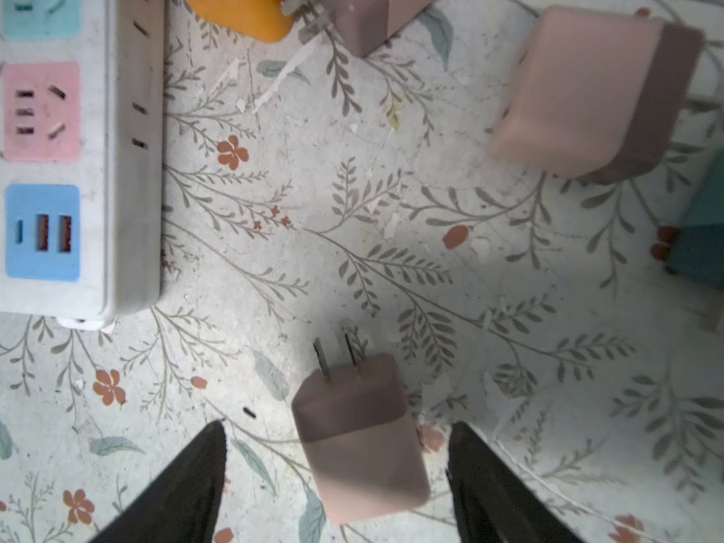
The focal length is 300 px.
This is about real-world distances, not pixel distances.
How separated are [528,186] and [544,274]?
0.033m

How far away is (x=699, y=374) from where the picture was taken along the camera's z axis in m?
0.127

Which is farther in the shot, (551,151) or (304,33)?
(304,33)

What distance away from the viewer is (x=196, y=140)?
132 mm

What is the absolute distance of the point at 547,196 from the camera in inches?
4.94

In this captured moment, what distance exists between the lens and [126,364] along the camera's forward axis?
0.465 ft

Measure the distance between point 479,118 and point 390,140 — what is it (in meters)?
0.036

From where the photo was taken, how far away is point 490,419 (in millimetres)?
133

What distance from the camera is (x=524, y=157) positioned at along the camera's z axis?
0.372ft

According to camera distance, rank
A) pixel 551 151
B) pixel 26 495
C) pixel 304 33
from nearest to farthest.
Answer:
pixel 551 151, pixel 304 33, pixel 26 495

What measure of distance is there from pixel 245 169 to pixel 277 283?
0.050 meters

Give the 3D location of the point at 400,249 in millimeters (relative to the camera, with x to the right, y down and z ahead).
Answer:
(15, -9, 130)

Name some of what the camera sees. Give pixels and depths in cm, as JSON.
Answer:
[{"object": "pink plug", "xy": [360, 441], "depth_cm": 11.0}, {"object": "white power strip", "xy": [126, 188], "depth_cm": 11.2}]

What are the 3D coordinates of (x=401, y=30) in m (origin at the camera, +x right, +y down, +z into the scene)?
(0.015, -0.092, 0.124)

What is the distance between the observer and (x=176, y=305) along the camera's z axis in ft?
0.453

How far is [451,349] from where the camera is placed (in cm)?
13.2

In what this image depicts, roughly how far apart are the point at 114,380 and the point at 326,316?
0.112 m
